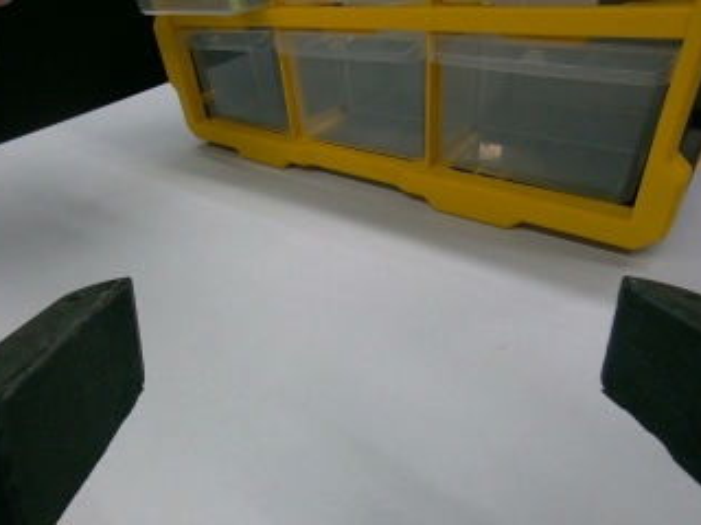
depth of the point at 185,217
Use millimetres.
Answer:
approximately 343 mm
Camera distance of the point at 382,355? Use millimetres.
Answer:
approximately 219 mm
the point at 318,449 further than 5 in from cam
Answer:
yes
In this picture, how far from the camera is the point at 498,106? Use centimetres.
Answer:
approximately 27.1 cm
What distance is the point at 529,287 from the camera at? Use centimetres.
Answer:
approximately 24.8 cm
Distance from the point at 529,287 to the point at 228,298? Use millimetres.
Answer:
approximately 160 mm
